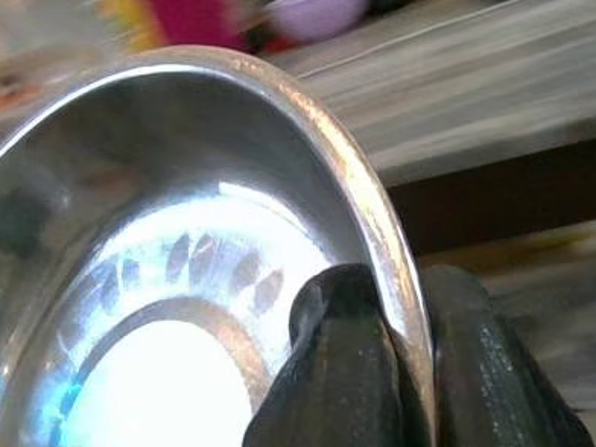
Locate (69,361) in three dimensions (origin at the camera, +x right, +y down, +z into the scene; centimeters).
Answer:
(-6.3, 3.8, 17.2)

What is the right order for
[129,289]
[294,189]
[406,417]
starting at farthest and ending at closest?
[129,289] → [294,189] → [406,417]

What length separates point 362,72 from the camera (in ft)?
2.120

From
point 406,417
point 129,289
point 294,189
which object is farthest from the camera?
point 129,289

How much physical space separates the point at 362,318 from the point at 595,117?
1.102 feet

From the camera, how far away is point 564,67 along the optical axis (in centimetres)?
44.5

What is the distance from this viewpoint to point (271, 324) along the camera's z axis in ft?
0.438

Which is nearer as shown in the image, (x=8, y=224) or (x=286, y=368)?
(x=286, y=368)

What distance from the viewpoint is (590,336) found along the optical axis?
826 millimetres

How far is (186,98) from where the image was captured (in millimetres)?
132

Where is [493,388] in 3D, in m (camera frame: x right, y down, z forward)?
(0.020, 0.017, 0.062)

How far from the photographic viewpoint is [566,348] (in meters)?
0.825

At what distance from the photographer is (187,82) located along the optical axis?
126mm

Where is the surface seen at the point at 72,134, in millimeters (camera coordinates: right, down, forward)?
(-55, -22, 155)

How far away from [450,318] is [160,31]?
27.83 inches

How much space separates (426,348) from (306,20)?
0.812 m

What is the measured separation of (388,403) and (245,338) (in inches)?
3.05

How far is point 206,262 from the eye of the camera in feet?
0.501

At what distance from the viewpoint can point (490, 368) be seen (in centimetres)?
6.5

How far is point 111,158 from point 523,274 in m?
0.898

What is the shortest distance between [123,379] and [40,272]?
1.73 inches

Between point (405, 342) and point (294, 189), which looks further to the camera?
point (294, 189)
